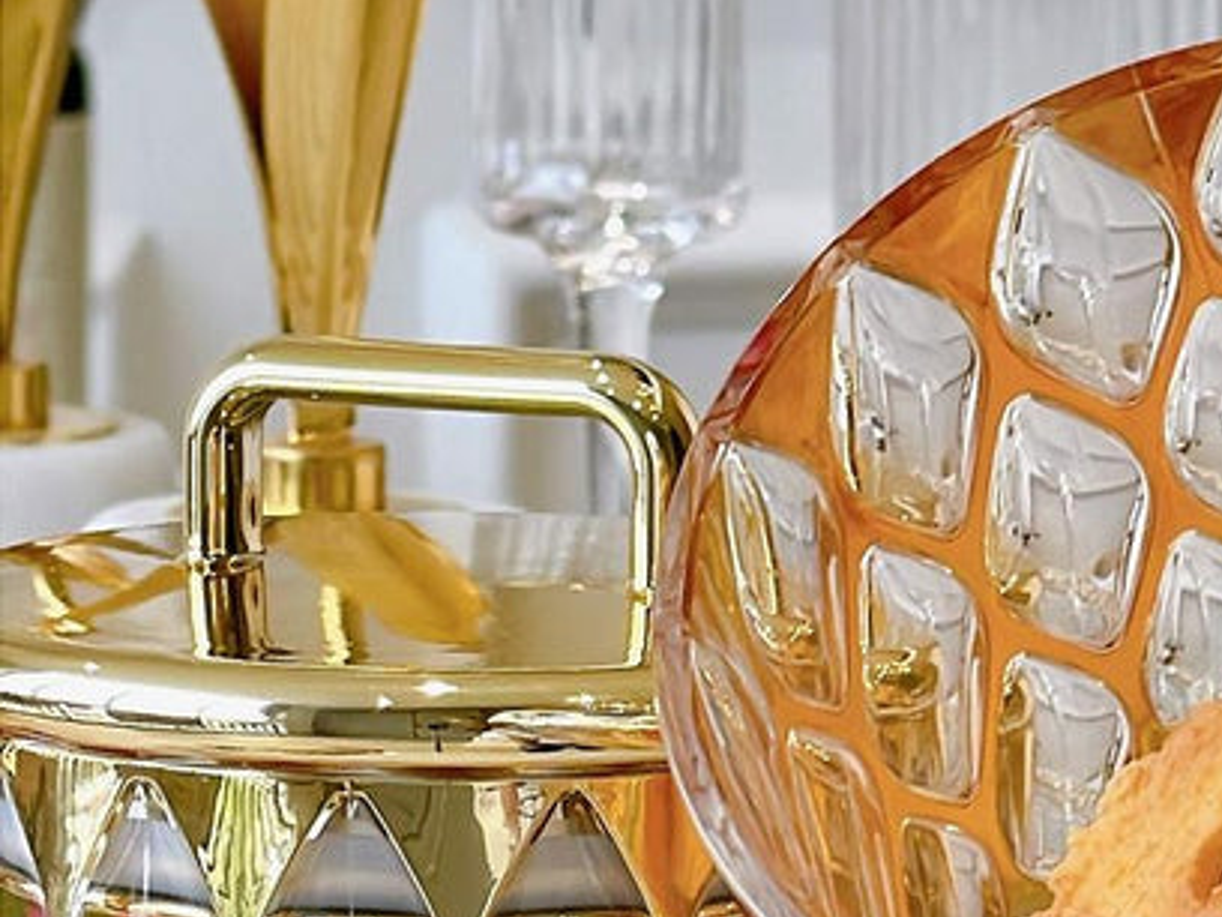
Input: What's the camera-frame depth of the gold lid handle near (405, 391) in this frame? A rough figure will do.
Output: 46 cm
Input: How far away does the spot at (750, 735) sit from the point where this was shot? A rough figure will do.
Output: 44 cm
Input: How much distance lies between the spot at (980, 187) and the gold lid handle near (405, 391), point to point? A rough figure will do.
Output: 5 cm
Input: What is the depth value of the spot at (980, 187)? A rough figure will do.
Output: 47 cm
